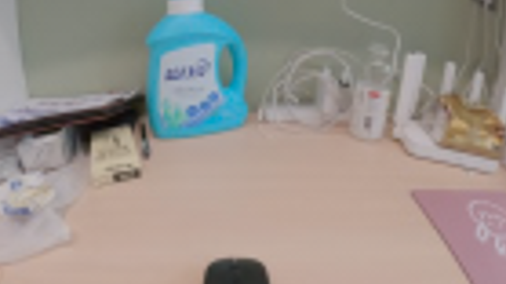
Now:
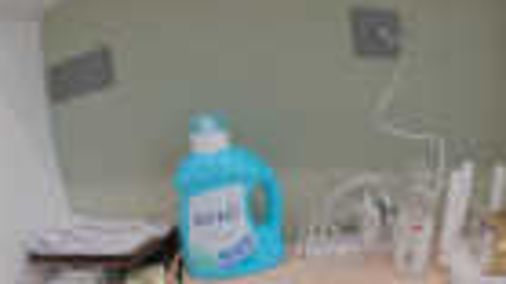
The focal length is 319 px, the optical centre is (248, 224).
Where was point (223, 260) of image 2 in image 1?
[190, 116]
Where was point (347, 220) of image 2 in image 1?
[306, 90]
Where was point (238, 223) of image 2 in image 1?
[207, 80]
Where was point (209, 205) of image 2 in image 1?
[181, 61]
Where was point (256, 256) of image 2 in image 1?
[222, 114]
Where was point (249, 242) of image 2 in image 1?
[216, 99]
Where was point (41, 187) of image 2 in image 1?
[4, 70]
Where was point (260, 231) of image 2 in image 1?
[226, 91]
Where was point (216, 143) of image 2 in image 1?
[191, 7]
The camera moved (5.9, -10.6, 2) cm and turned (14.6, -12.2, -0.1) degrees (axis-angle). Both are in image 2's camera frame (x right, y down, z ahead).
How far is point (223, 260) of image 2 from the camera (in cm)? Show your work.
Same point in image 1: (190, 116)
Lens distortion: too large to triangulate
Depth by eye ~ 53.5 cm
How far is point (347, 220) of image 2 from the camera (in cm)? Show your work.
Same point in image 1: (306, 90)
Lens distortion: too large to triangulate
Depth by eye ~ 60.8 cm
